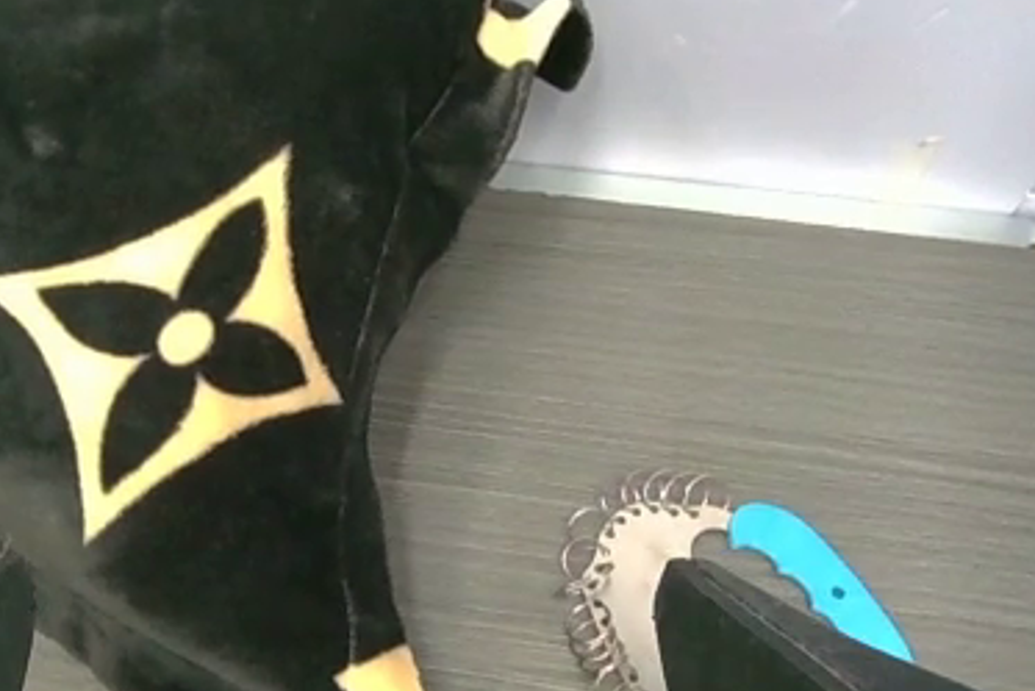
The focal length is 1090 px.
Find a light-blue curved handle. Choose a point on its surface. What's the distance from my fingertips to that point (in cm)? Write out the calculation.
Where the fingertips would meet: pixel (340, 581), depth ≈ 14.9 cm
Light-blue curved handle: pixel (764, 528), depth ≈ 53.3 cm
Ahead = object depth − fingertip depth = 53.3 − 14.9 = 38.4 cm
Right of the fingertips ≈ 20.2 cm
Down from the fingertips ≈ 2.0 cm
Distance = √(ahead² + right² + down²) = √(38.4² + 20.2² + 2.0²) = 43.4 cm
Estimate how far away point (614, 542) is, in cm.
53.9
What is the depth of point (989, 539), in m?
0.522
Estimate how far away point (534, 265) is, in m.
0.622
